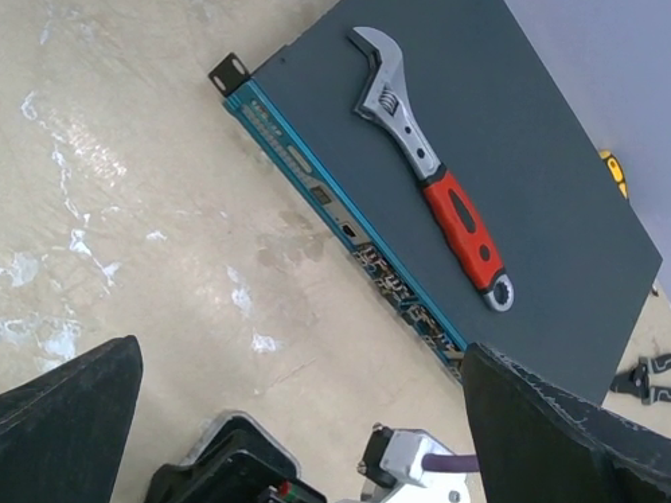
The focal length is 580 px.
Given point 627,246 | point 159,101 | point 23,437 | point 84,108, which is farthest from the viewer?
point 627,246

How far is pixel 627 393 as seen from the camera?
0.66 meters

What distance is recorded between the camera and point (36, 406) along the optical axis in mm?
96

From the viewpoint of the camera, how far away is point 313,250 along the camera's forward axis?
0.45 m

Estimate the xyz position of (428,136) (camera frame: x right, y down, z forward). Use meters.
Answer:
(0.075, -0.093, 0.470)

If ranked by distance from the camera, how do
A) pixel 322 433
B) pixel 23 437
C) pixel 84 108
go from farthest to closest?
pixel 322 433 > pixel 84 108 > pixel 23 437

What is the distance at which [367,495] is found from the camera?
25.9 centimetres

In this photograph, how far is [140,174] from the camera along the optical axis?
382mm

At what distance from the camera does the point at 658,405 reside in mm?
693

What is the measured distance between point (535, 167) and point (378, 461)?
1.227 ft

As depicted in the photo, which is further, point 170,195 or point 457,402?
point 457,402

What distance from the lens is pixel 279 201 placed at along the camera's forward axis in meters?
0.44

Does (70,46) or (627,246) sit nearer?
(70,46)

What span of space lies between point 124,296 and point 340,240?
173mm

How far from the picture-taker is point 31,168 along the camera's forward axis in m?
0.34

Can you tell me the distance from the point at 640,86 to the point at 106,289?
0.56 meters

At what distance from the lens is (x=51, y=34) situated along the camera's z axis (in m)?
0.36

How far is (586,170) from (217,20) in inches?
15.44

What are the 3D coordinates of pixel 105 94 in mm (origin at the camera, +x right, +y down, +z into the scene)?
(-150, -102, 376)

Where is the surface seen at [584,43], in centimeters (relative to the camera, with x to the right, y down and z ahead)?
(26.1, -21.8, 60.9)

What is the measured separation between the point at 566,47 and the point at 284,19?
33.3cm

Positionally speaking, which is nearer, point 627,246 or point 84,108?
point 84,108

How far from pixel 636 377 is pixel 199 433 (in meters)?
0.52
